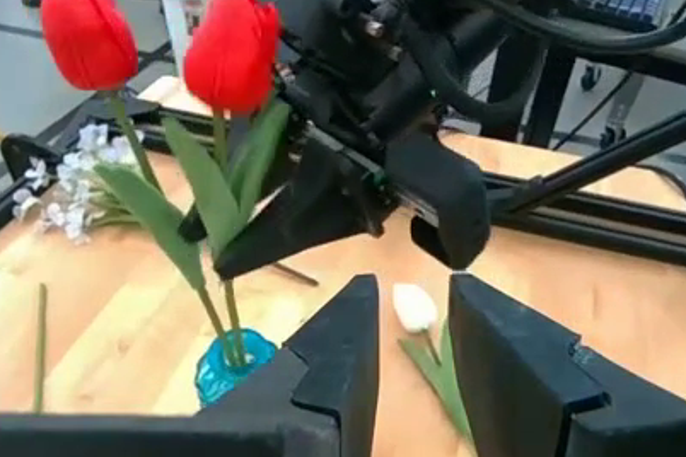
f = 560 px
To nudge the blue vase with the gripper, which way should the gripper head, left or right, from the camera's view? Format: JSON -> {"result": "left"}
If the image were flipped left-to-right, on which side of the blue vase would the red flower at (86, 28) be, right or left? Format: JSON -> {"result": "right"}
If a cord tied at the lens exactly reached the red flower at (86, 28), would it be too short for the blue vase? Format: JSON -> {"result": "yes"}
Want the broad green leaf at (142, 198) closer to the image centre? Push it from which side, left or right? Format: JSON -> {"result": "left"}
If a printed copy of the photo were rotated by 180 degrees twice, where would the broad green leaf be, left or right? Format: JSON -> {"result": "left"}
